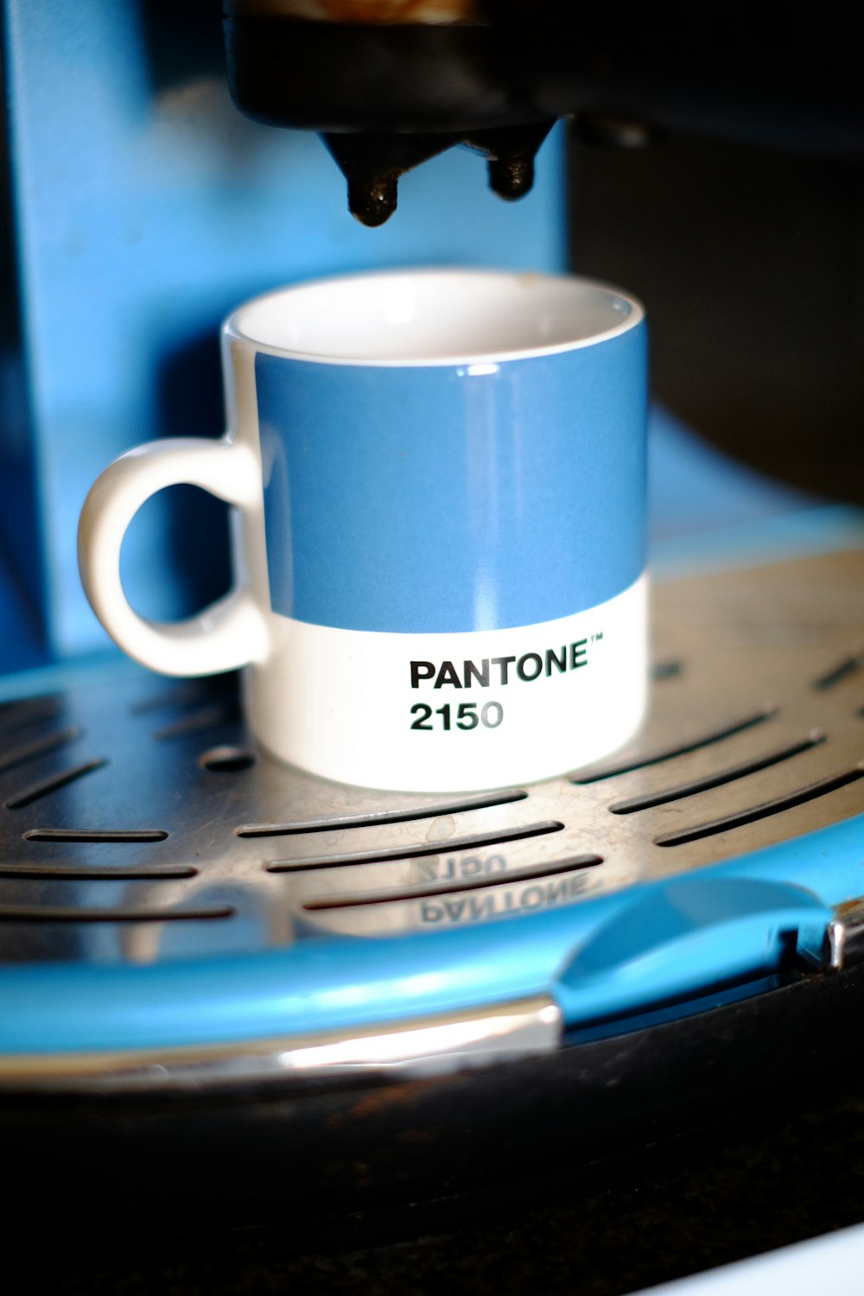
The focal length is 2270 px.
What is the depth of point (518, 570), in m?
0.32
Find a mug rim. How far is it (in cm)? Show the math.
Location: (451, 359)
Endpoints: (222, 328), (641, 313)
Size in the image = sqrt((641 - 222)^2 + (328 - 313)^2) = 419 px
Actual size ≈ 6.2 cm
Distance = focal length * actual size / size in the image = 2270 * 6.2 / 419 = 33.6 cm
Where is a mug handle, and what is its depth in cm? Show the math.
Location: (106, 533)
Endpoints: (155, 442), (187, 673)
Size in the image = sqrt((187 - 155)^2 + (673 - 442)^2) = 233 px
Actual size ≈ 3.3 cm
Distance = focal length * actual size / size in the image = 2270 * 3.3 / 233 = 32.2 cm
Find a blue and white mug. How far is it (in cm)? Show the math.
Location: (417, 526)
Endpoints: (308, 767), (530, 277)
Size in the image = sqrt((530 - 308)^2 + (767 - 277)^2) = 538 px
Actual size ≈ 7.7 cm
Distance = focal length * actual size / size in the image = 2270 * 7.7 / 538 = 32.5 cm
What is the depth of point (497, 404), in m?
0.31
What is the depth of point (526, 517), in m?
0.32
